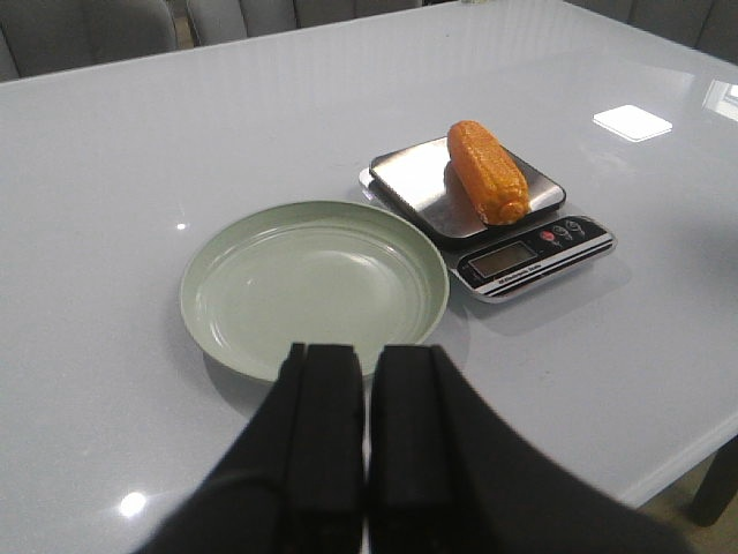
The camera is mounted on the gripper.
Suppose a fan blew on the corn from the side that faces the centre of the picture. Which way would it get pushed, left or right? right
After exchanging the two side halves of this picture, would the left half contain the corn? yes
